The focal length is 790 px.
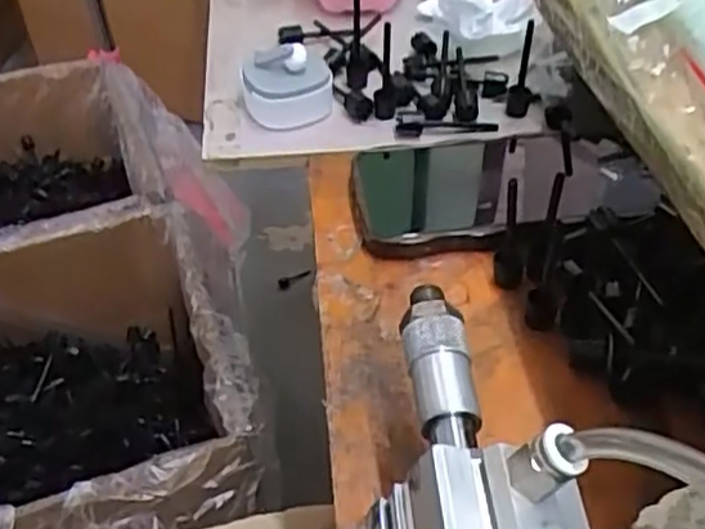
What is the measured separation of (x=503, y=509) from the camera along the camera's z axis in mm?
215

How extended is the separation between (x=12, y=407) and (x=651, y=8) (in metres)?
0.723

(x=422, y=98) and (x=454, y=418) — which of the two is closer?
(x=454, y=418)

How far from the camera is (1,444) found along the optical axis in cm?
76.8

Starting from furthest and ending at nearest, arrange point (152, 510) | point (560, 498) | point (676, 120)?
1. point (152, 510)
2. point (676, 120)
3. point (560, 498)

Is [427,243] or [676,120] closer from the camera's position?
[676,120]

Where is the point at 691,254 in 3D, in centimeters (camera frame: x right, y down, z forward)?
(16.1, -0.5, 37.4)

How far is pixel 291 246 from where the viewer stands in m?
1.400

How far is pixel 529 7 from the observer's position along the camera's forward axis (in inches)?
21.44

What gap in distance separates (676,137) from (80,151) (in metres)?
0.985

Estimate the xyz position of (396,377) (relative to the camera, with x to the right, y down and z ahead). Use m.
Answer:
(0.020, 0.051, 0.358)

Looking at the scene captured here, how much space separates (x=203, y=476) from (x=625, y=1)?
0.475 metres

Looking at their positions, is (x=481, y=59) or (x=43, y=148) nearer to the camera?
(x=481, y=59)

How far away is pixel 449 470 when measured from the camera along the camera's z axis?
0.224 metres

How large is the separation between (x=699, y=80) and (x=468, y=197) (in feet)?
0.608

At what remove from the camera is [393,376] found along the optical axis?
0.359 meters

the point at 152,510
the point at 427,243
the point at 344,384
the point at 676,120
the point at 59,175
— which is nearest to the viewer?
the point at 676,120

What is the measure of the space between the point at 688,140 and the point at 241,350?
0.512m

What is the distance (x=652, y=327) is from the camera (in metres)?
0.366

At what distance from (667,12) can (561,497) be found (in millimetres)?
181

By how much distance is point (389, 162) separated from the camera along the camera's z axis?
51.5cm

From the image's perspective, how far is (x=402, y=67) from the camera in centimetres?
54.1

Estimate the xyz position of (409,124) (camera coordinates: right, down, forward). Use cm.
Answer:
(3.5, -8.7, 48.9)
